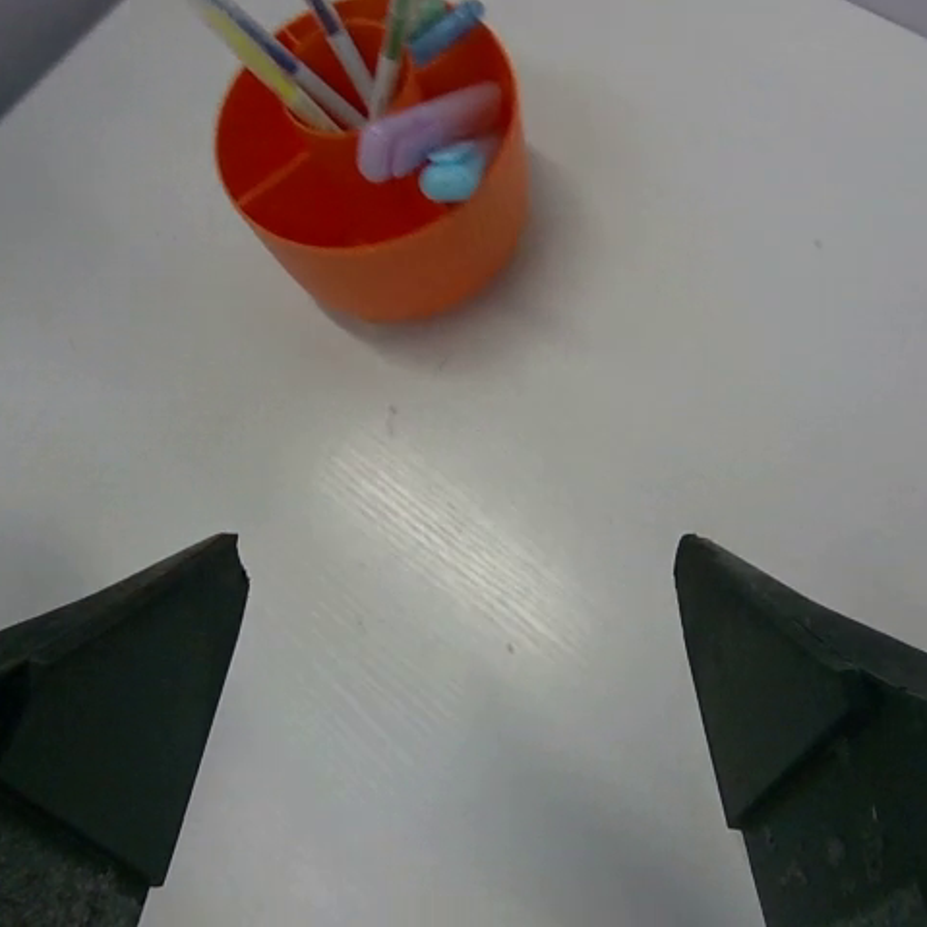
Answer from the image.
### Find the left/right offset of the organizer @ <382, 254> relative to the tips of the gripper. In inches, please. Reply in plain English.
Something like 1.7 inches to the left.

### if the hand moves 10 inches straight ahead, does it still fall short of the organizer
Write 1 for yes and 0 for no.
0

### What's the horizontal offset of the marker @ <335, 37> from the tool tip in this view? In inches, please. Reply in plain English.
About 2.5 inches to the left, I think.

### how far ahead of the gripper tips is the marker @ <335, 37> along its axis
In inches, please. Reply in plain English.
10.9 inches or so.

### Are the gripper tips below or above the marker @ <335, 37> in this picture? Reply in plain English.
The gripper tips appear below the marker @ <335, 37> in the picture.

